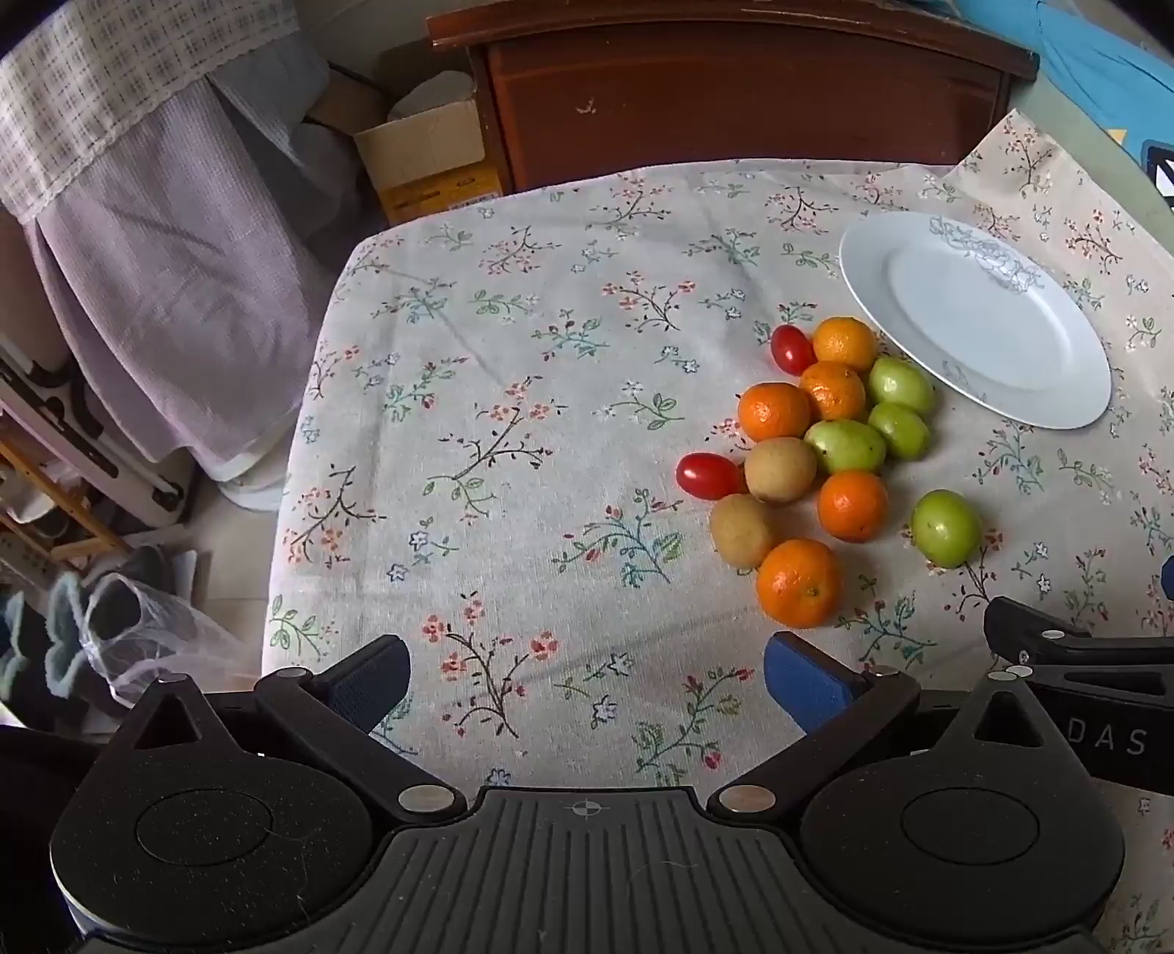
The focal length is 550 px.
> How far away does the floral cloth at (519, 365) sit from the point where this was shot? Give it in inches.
11.0
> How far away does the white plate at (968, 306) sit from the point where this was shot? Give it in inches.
10.6
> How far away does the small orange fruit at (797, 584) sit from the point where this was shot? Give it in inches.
6.9
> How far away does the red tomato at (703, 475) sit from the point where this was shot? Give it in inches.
8.5
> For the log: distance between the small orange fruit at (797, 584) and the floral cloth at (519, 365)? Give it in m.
0.179
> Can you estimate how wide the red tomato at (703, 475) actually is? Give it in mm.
19
